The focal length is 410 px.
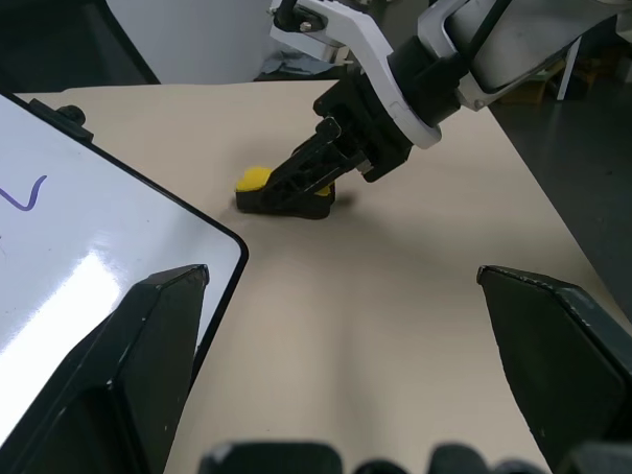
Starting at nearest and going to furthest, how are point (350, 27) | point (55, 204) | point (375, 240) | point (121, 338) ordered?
point (121, 338) < point (55, 204) < point (350, 27) < point (375, 240)

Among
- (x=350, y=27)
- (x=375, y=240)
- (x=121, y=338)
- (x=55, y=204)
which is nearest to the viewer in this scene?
(x=121, y=338)

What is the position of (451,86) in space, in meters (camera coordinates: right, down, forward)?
(0.072, -0.080, 0.221)

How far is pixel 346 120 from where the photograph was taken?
0.25 meters

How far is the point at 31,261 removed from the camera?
5.87 inches

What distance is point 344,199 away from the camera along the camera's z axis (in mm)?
328

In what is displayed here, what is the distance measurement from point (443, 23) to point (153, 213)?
0.565 ft

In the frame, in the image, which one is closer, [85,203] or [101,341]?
[101,341]

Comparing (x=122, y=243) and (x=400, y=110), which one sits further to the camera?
(x=400, y=110)

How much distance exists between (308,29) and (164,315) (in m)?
0.19

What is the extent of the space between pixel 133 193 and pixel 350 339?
0.13m

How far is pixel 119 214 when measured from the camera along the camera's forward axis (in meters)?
0.18

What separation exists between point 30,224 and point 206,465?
0.478ft

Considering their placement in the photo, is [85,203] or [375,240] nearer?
[85,203]

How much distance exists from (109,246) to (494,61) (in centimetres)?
20.3

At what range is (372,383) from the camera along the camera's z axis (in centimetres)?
19.9

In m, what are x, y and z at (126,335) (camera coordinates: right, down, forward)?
(-0.029, 0.015, 0.063)

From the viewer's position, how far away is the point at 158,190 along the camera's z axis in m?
0.20

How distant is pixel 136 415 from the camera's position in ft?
0.20

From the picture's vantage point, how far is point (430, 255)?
0.27 m

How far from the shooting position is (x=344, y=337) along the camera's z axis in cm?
22.2

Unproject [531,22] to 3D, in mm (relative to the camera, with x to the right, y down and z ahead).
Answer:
(101, -101, 196)

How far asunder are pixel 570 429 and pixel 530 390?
0.01 meters
